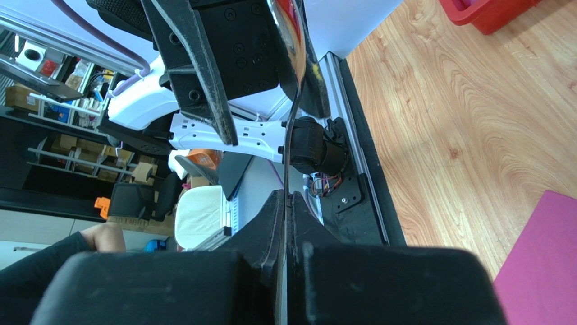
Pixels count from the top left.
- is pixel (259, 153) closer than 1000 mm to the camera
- Yes.
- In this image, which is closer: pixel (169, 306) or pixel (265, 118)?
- Pixel (169, 306).
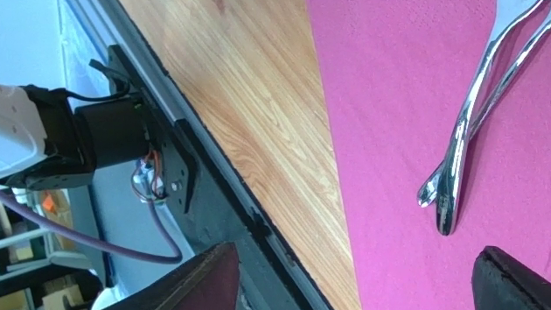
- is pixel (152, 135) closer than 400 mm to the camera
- No.
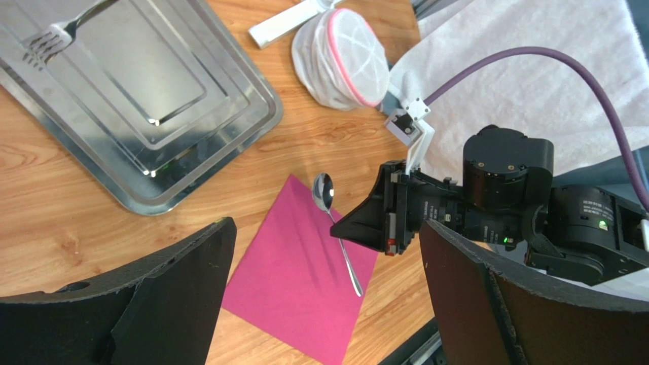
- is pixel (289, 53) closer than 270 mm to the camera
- No.
